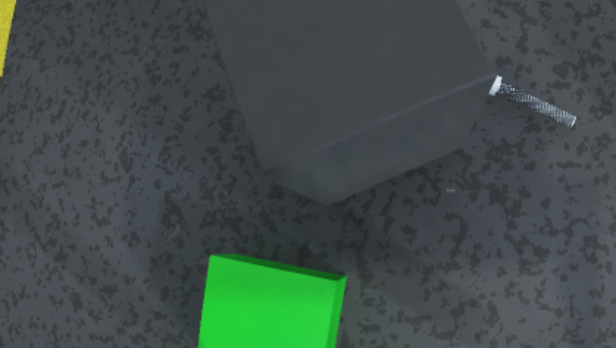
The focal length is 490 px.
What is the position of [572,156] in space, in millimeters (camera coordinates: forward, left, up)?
(131, -79, 7)

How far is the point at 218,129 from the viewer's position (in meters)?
0.157

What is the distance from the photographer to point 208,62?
0.161 metres

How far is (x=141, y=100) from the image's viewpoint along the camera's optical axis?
6.51 inches

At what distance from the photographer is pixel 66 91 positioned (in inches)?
6.87

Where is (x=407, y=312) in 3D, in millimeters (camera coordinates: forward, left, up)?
(136, -29, -40)

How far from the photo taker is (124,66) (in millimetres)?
169

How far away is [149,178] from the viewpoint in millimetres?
160

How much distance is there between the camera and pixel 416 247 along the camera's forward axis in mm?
138

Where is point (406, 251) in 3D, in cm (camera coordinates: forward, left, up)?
(13.8, -2.9, -2.3)

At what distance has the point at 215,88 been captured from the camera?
0.159 metres

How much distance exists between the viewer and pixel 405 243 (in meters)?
0.139
